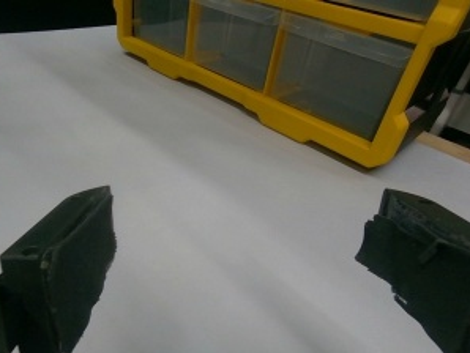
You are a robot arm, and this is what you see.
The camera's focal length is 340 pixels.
Prompt: What gripper opening do I need for the box at [341, 65], in cm? Format: JSON
Response: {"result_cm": 10.8}

